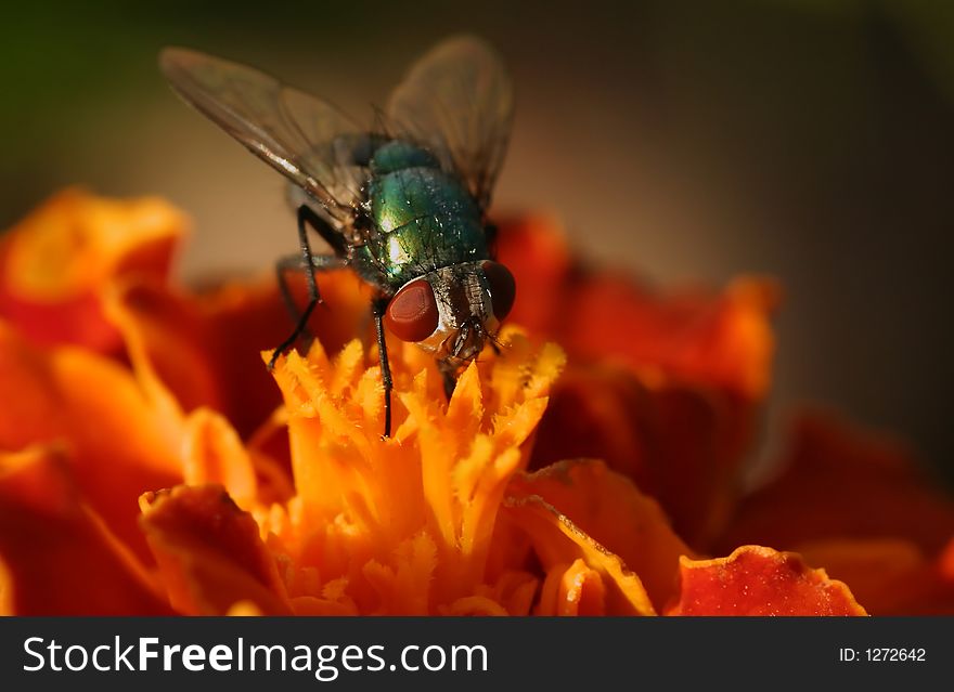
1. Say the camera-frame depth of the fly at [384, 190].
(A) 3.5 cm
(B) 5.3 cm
B
